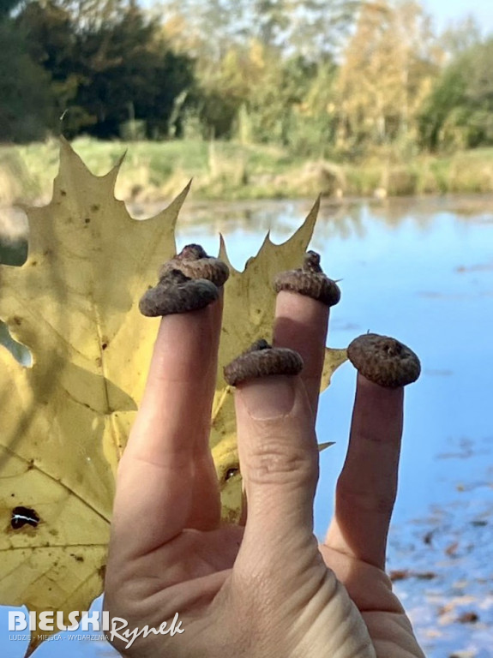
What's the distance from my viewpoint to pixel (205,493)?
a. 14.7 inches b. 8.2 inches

a

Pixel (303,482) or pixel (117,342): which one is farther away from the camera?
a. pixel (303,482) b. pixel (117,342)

b

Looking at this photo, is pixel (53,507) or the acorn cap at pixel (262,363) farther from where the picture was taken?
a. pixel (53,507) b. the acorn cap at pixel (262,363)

a

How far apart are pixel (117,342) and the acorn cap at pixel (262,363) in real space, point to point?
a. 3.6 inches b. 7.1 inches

a

